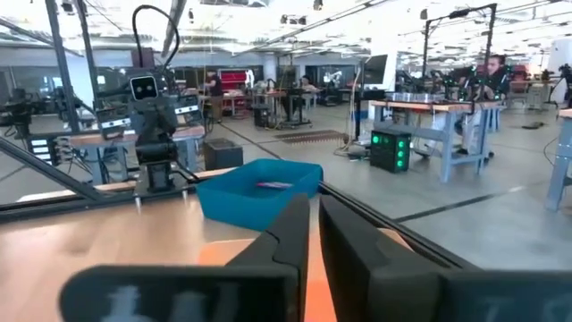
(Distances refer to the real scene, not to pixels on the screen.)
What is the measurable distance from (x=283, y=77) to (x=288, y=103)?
51.3 centimetres

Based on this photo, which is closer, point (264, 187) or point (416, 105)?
point (264, 187)

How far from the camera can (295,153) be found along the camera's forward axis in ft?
14.771

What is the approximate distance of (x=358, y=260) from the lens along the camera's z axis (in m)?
0.065

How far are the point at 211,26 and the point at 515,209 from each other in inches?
204.62

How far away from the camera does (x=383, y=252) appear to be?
0.206 ft

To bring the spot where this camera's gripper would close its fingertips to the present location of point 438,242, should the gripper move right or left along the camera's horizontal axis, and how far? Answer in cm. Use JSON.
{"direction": "right", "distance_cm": 107.1}

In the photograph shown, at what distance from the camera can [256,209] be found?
20.72 inches

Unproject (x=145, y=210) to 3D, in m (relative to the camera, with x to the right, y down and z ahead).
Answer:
(-0.314, 0.116, 0.646)

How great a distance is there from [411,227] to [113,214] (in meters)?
2.137

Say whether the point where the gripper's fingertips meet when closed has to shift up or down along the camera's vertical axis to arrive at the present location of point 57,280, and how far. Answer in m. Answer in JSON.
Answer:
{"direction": "down", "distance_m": 0.159}

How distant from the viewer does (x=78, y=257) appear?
473mm

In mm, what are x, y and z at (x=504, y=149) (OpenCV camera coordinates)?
(3285, -136, 4257)

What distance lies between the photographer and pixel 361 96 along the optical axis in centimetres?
406.7

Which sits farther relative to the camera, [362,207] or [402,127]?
[402,127]

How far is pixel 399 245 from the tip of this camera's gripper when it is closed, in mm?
46

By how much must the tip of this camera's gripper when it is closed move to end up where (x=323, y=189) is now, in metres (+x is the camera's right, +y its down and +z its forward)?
(0.084, 0.055, 0.597)

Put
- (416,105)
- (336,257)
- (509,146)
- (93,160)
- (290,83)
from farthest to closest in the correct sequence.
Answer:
1. (290,83)
2. (509,146)
3. (416,105)
4. (93,160)
5. (336,257)

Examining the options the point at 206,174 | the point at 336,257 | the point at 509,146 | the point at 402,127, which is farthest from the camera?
the point at 509,146

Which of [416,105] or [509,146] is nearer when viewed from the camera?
[416,105]

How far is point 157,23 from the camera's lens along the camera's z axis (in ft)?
14.576

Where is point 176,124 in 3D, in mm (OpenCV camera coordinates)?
(-213, -67, 566)

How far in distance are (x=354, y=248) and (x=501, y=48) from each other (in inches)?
240.62

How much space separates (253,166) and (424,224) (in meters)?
1.994

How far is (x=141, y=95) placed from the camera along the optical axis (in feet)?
1.846

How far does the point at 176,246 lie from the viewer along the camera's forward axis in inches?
19.65

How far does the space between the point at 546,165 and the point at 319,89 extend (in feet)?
11.982
